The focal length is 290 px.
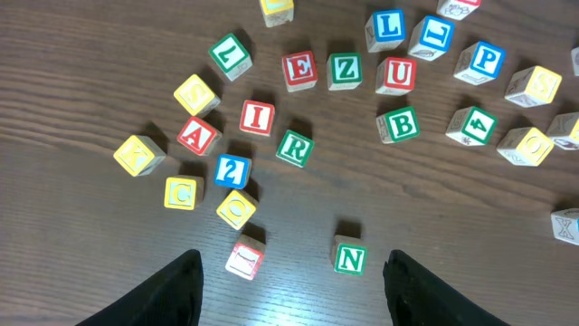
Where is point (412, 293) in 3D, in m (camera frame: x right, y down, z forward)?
(0.031, 0.033, 0.074)

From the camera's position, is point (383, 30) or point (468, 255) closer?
point (383, 30)

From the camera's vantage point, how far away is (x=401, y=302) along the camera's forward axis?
8.2 centimetres

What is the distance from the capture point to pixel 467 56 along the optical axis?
0.996ft

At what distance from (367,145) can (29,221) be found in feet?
1.233

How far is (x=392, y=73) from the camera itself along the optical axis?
290mm

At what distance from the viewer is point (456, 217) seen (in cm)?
32.6

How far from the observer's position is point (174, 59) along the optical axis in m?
0.313

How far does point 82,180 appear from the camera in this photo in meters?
0.315

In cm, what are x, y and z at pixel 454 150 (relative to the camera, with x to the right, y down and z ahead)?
(18.0, -1.4, 32.3)

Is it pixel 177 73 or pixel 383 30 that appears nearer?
pixel 383 30

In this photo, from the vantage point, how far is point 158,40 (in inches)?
12.30

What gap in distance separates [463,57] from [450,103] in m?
0.049

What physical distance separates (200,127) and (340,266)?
7.71 inches

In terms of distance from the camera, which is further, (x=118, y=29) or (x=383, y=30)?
(x=118, y=29)

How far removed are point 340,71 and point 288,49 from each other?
0.219 feet

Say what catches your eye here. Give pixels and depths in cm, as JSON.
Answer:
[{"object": "block", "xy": [197, 135], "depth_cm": 28.6}]

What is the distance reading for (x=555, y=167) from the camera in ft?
1.073
